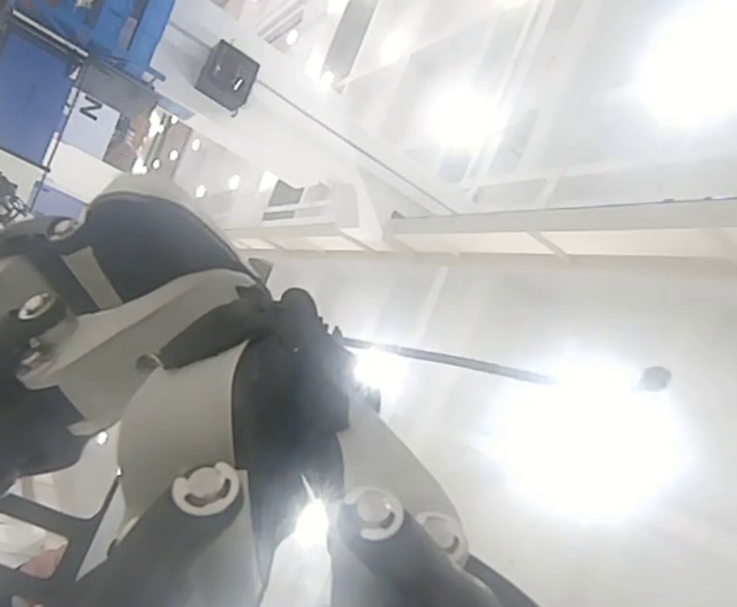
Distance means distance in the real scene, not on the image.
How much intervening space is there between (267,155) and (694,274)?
4093 millimetres

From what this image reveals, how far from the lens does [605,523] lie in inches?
124.68

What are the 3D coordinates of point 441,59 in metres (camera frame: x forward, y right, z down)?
(5.801, 0.620, -2.211)

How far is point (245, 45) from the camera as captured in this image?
225.52 inches

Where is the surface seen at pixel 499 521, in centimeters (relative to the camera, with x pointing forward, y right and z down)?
(364.4, 79.6, 138.9)

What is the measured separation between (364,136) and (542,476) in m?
3.746

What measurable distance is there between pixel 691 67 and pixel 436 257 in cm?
218.0

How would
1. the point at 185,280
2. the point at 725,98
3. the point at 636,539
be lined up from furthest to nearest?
the point at 725,98 > the point at 636,539 > the point at 185,280

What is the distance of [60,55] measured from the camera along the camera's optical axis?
5166 millimetres

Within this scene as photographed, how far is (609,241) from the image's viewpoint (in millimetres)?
3706

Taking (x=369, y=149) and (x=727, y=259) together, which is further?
(x=369, y=149)

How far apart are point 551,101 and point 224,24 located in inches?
122.84

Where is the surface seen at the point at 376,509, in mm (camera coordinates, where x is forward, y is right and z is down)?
(87, 1, 32)

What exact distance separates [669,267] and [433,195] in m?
2.558

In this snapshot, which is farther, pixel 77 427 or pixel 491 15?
pixel 491 15

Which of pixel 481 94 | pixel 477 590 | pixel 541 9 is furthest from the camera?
pixel 481 94

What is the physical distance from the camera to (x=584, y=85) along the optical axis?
14.121 feet

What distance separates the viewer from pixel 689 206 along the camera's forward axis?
321.7 cm

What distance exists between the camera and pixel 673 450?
307.0cm

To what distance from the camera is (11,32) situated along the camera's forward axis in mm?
4959

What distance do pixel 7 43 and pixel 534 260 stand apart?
4747mm

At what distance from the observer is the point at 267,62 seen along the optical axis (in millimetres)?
5714

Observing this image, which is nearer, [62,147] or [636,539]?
[636,539]
